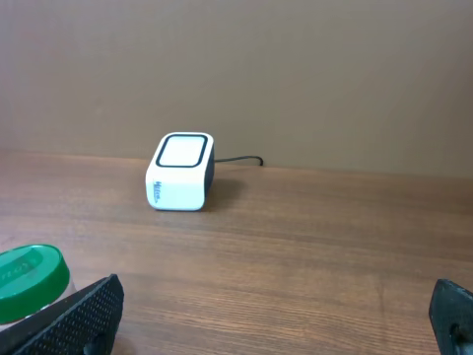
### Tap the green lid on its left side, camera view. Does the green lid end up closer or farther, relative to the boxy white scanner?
Closer

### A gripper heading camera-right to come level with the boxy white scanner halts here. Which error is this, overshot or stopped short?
Overshot

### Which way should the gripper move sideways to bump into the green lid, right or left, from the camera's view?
Left

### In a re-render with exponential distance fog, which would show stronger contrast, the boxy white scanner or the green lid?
The green lid

